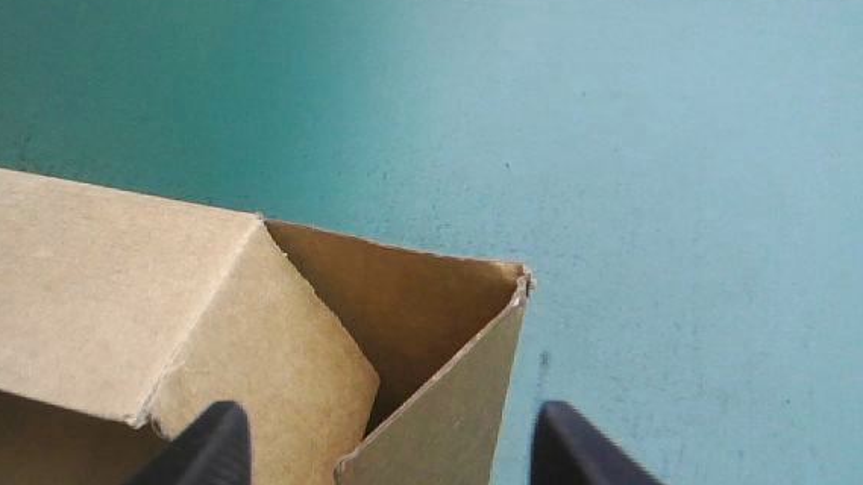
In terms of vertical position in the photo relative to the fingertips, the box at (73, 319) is further up.
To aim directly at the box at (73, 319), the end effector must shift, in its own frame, down.
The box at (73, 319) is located 15 centimeters from the end effector's fingertips.
